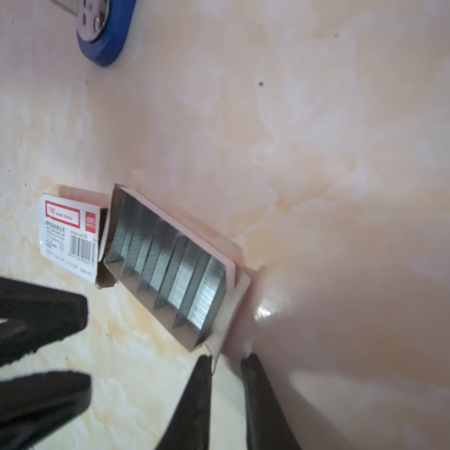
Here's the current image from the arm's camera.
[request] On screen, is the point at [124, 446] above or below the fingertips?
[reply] The point at [124, 446] appears below the fingertips in the image.
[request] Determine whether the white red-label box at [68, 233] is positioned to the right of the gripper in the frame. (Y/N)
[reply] N
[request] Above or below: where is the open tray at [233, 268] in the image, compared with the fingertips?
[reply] In the image, the open tray at [233, 268] is above the fingertips.
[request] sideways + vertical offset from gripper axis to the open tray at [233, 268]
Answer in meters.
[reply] The alignment correction needed for the open tray at [233, 268] in the gripper frame is 0.004 meters to the right and 0.029 meters up.
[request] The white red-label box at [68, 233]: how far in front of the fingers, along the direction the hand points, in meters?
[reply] The white red-label box at [68, 233] is 0.068 meters ahead.
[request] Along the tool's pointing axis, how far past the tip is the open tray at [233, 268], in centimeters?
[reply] Estimated 2.0 centimeters.
